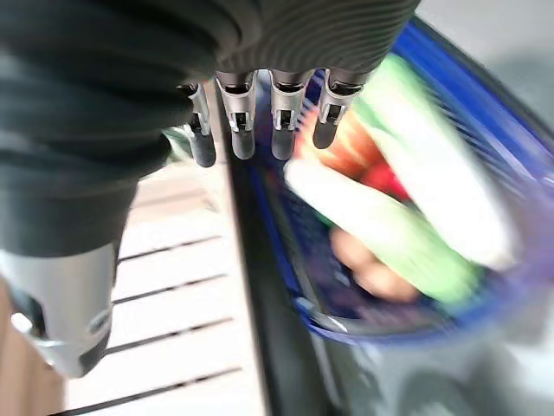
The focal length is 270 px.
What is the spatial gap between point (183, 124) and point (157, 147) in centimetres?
1.1

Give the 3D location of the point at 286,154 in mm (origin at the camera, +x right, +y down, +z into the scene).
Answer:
(16, -46, 189)

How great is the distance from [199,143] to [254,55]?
0.289ft

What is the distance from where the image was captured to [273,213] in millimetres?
484

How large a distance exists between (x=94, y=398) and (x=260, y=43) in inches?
22.79

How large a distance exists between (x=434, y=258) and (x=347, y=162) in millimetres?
214

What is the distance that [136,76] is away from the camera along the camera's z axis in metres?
0.048

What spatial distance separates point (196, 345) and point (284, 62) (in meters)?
0.486

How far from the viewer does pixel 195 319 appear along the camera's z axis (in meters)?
0.489

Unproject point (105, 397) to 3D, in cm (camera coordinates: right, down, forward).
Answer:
(-26.1, 29.0, 45.1)

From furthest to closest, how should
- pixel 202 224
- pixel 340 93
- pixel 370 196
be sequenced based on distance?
pixel 202 224, pixel 370 196, pixel 340 93

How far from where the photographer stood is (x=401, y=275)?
42.7 cm

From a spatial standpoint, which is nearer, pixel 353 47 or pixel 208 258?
pixel 353 47

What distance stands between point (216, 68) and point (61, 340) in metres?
0.078

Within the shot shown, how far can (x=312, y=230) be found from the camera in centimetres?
52.6

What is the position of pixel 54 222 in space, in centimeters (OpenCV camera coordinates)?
(-3.8, 0.0, 5.0)

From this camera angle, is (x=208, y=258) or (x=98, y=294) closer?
(x=98, y=294)

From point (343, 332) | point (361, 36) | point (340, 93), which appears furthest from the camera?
point (343, 332)

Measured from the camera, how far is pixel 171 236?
553mm

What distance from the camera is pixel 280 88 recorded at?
13.4cm

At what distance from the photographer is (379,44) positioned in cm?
7.9

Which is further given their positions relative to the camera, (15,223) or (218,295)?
(218,295)

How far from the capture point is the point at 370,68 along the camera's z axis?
96mm
